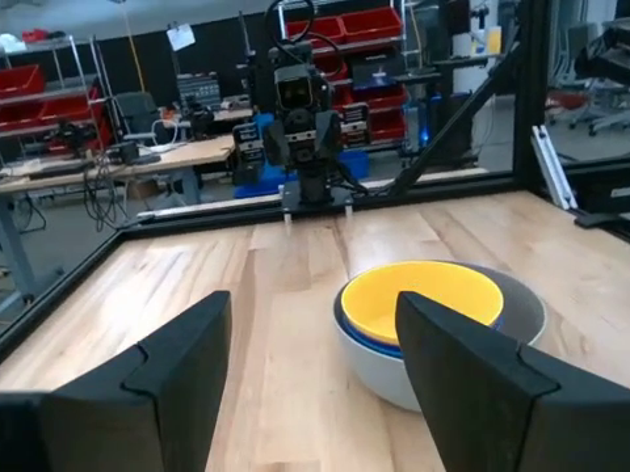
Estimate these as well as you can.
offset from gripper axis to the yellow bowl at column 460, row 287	140 mm right, then 102 mm down
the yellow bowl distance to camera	352 mm
